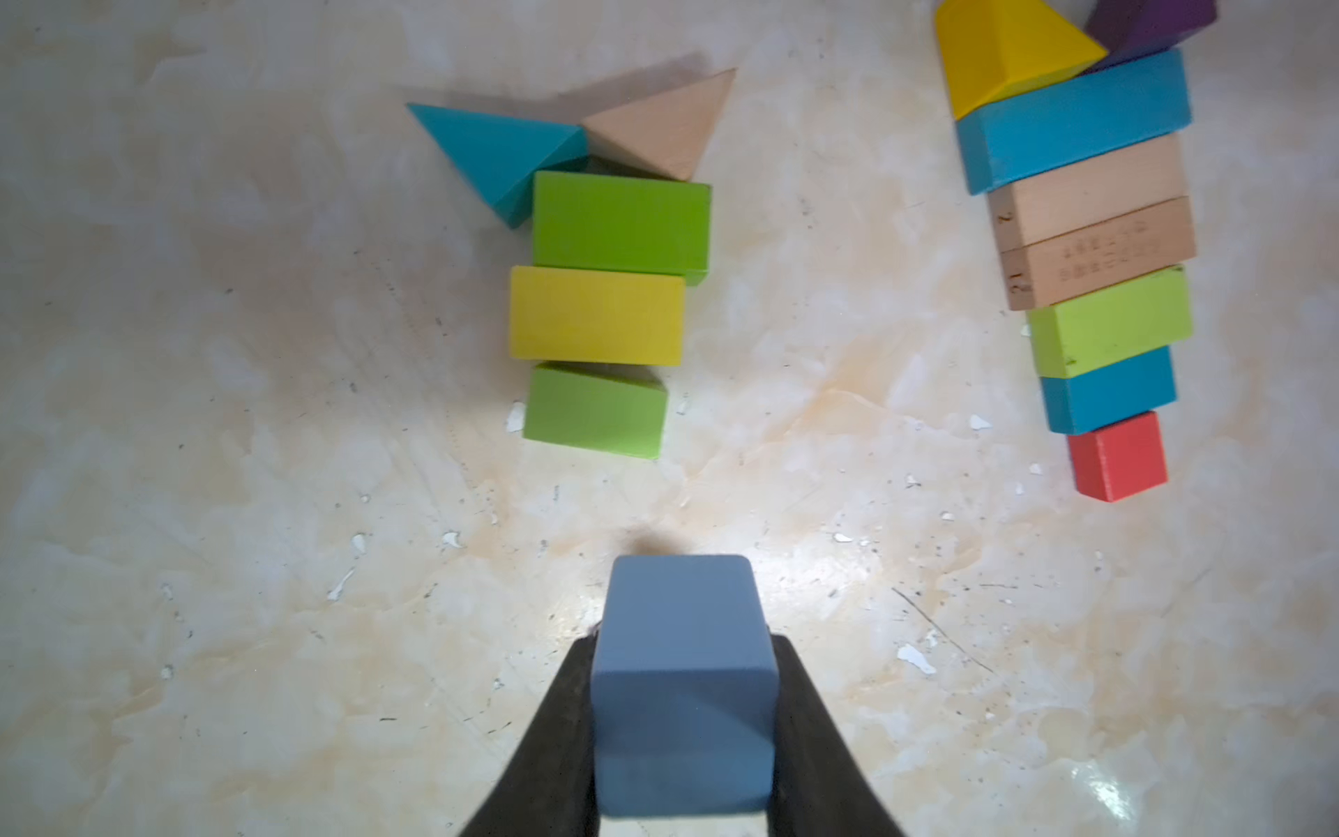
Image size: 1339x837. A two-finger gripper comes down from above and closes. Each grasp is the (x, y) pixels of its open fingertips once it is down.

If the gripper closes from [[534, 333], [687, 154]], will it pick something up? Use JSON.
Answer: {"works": false, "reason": "too_narrow"}

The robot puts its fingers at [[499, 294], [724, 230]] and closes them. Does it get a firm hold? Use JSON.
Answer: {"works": true}

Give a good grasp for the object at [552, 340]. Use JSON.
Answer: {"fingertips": [[497, 274], [726, 217]]}

